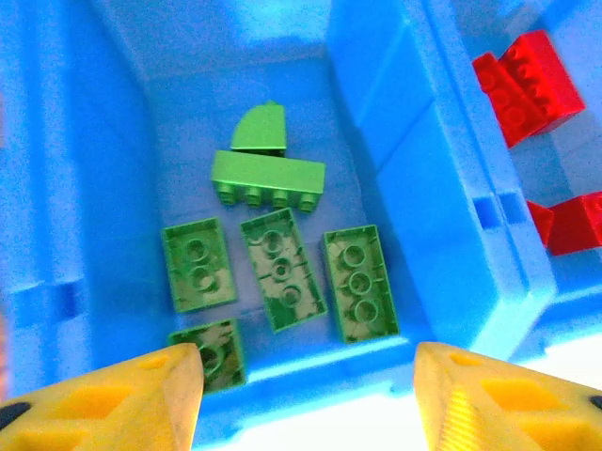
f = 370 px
1. After turning the image a quarter turn counterclockwise, would the red lego at pixel (x=578, y=216) sit below or above the green lego at pixel (x=292, y=293)?
above
2. If a detector's box slid from the red lego at pixel (x=578, y=216) onto the green lego at pixel (x=292, y=293) by mistake, did it slide left or right?
left
3. If the picture loses rows of pixels from its bottom, does the green lego at pixel (x=292, y=293) outlast the red lego at pixel (x=578, y=216)?
no
